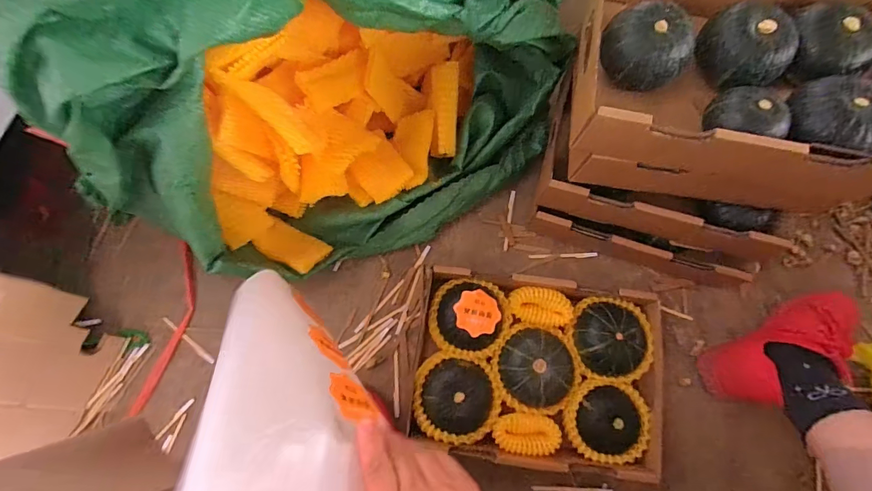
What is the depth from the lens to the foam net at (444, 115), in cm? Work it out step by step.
Opposite edges: (445, 61), (442, 157)
Real size parallel to the image plane ≈ 13.7 cm
Size in pixels = √((445 - 442)² + (157 - 61)²) = 96 px
Focal length ≈ 400 px
Depth = focal length · real size / size in pixels = 400 · 13.7 / 96 = 57.1 cm
